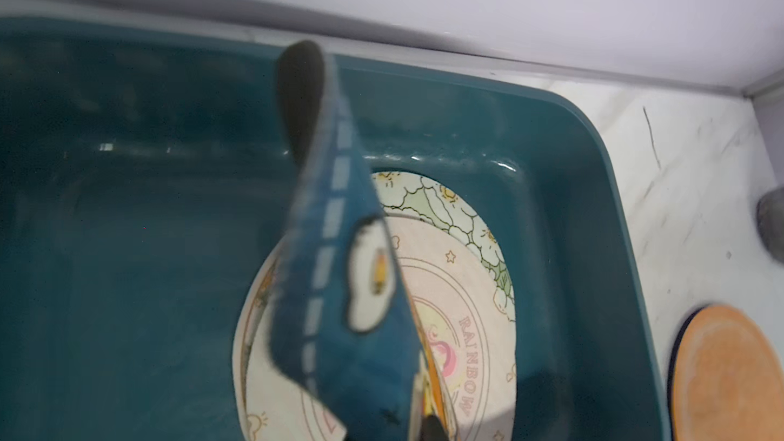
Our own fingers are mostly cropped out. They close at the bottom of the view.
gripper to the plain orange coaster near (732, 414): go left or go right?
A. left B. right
B
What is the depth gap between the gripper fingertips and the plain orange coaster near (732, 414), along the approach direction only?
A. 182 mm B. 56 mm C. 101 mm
A
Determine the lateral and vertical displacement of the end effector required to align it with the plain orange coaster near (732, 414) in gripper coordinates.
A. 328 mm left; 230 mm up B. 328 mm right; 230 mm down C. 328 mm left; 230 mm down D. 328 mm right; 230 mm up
B
